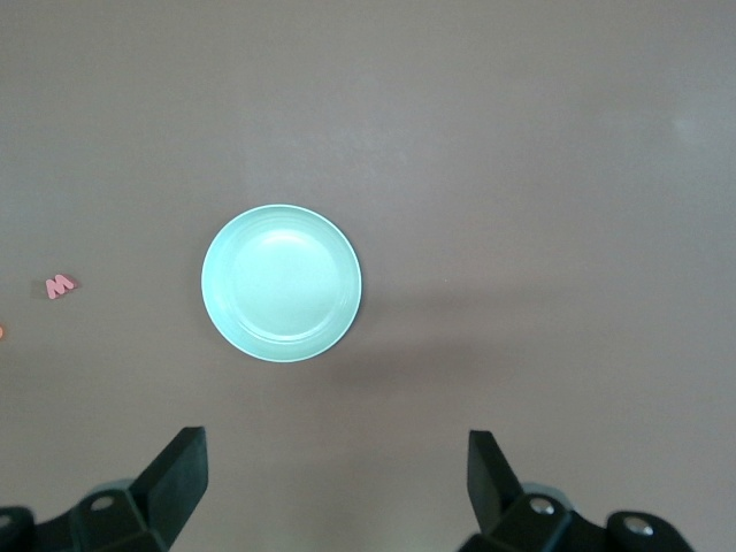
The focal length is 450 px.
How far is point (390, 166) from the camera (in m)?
0.56
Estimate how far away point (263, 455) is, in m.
0.61
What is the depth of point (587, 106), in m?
0.55
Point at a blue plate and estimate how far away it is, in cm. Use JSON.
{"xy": [282, 269], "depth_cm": 57.2}
